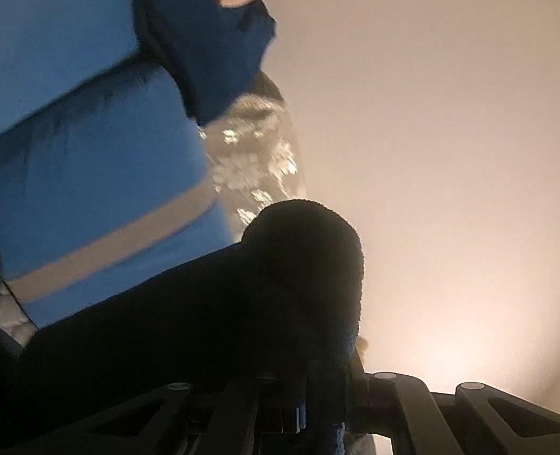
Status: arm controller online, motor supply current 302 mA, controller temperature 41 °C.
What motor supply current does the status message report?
The reported motor supply current is 302 mA.
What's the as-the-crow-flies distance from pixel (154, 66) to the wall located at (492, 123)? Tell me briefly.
About 79.8 cm apart.
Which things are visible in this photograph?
A dark gripper, cushioned blue fabric with a pale stripe, a patterned fabric, a dark blue cloth and a plain wall are visible.
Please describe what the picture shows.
The picture shows a dark object and black gripper parts in the foreground, with soft blue furnishings and patterned fabric beside a plain, pale wall.
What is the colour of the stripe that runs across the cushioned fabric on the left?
Beige or greyish tan.
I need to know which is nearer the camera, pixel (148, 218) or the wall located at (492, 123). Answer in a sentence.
Pretty sure it's pixel (148, 218).
